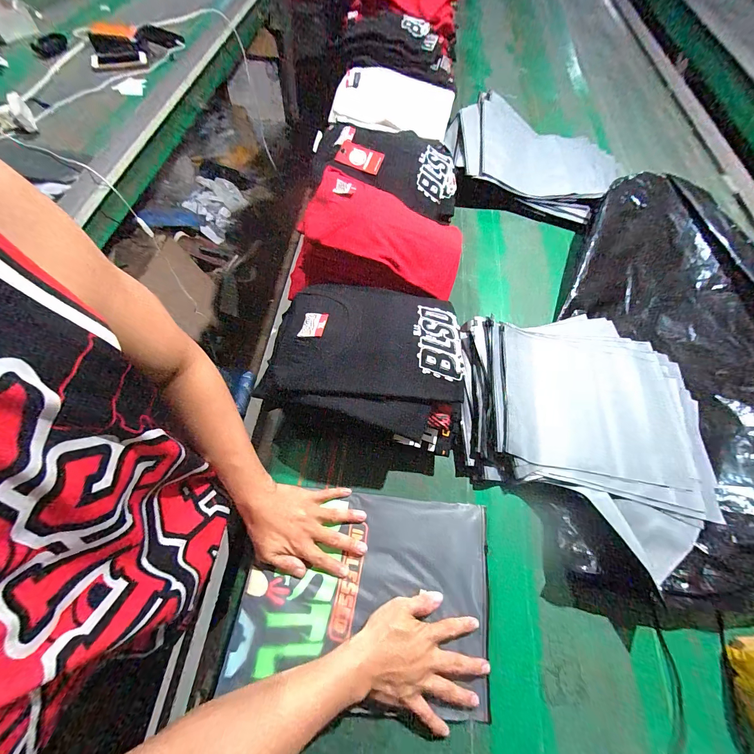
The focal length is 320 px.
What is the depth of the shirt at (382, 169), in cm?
72.3
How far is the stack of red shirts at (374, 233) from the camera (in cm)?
59.7
